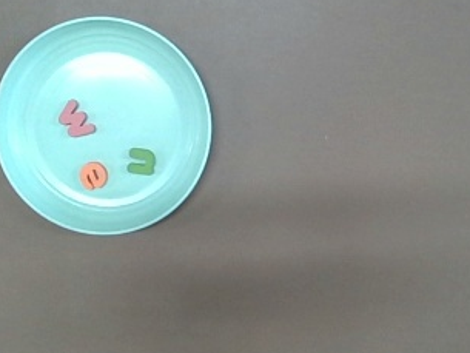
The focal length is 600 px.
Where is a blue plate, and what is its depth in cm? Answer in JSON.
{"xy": [100, 111], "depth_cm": 55.8}
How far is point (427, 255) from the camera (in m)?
0.57
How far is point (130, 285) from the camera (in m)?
0.58
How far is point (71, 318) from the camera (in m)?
0.59
